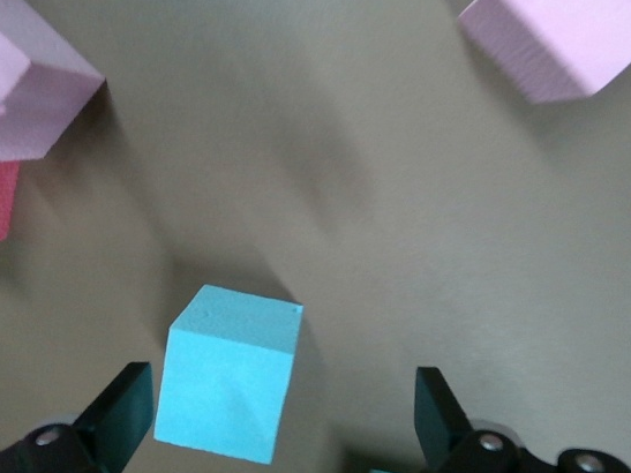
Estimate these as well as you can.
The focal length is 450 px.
How far must the jaws travel forward to reach the level of the pale pink block at (15, 83)? [inches] -> 1.3 inches
By how much should the gripper move forward to bring its tips level with the light blue cube at (231, 348)? [inches] -> 1.6 inches
For the fingers to point straight at the pale pink block at (15, 83), how much horizontal and vertical travel is needed? [inches] -> Left 4.5 inches, up 4.6 inches
Which way should I jog the tool to line it up with the light blue cube at (231, 348), left or right? -> Left
